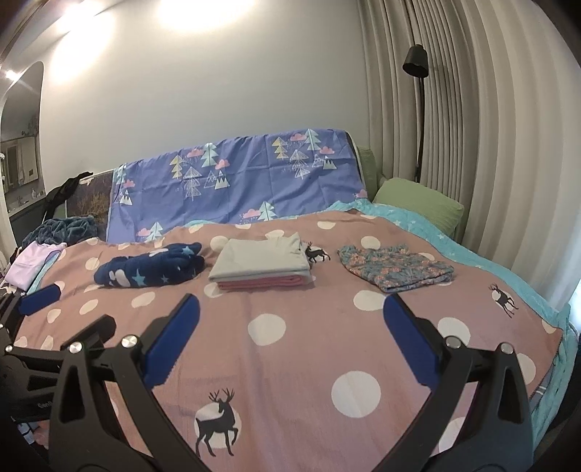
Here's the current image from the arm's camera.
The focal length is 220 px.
Operator: how far away is pixel <366, 261> from the camera in this shot
I need it in centimeters. Tell me briefly.
Robot: That's 62.7 cm.
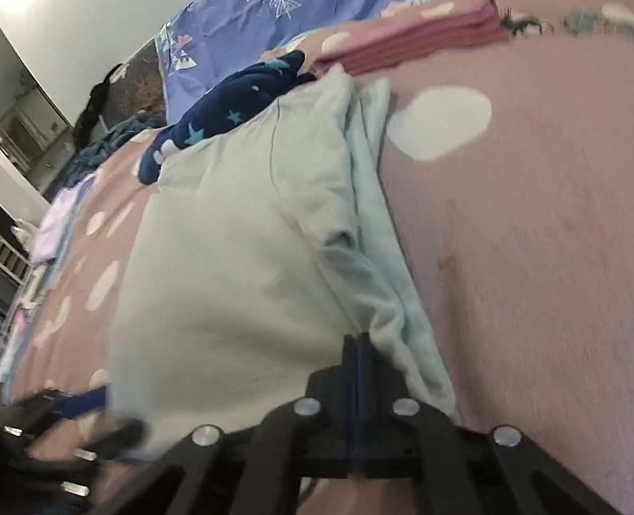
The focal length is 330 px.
Operator: how far away is pixel <434, 377> from the camera in this shot
I need it in centimeters. Tell me briefly.
Robot: That's 9.4 cm.
